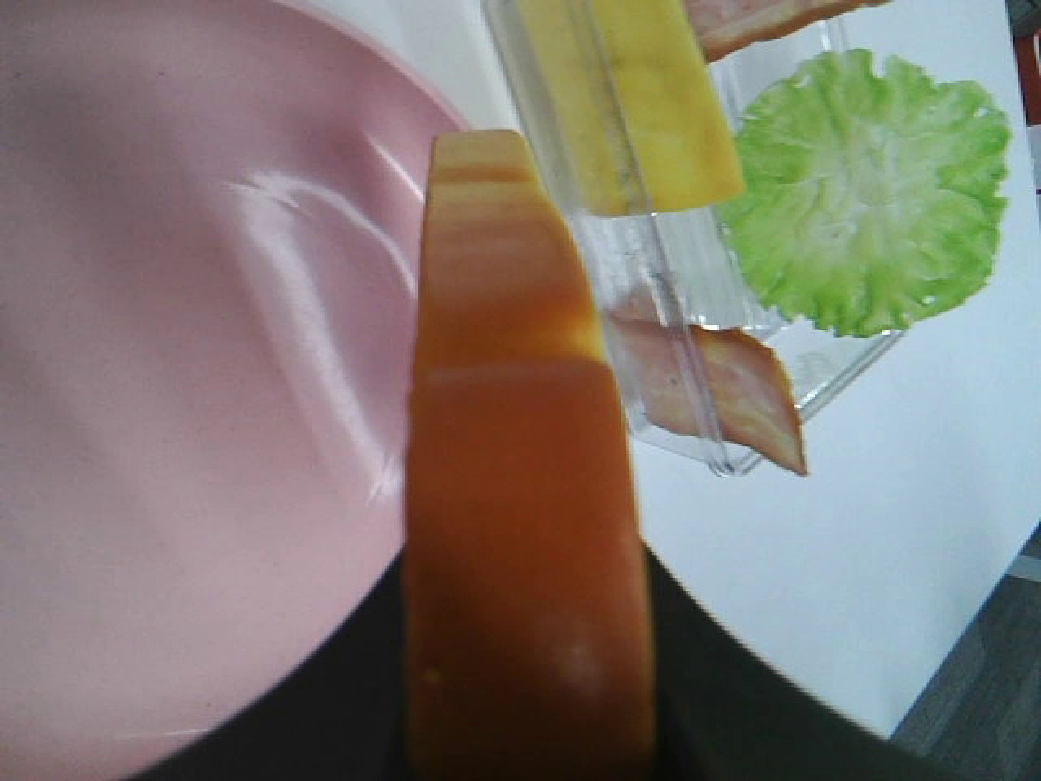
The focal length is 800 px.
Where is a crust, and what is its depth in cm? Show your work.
Pixel: (522, 539)
Endpoints: (409, 458), (630, 454)
Span in pixels = sqrt((630 - 409)^2 + (458 - 454)^2) = 221 px
Physical span ≈ 1.9 cm
Distance from the camera = focal length * physical span / span in pixels = 800 * 1.9 / 221 = 6.9 cm
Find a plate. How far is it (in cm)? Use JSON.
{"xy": [178, 409], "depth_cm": 21.2}
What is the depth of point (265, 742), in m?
0.064
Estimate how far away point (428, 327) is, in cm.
8.1
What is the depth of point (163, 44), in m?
0.200
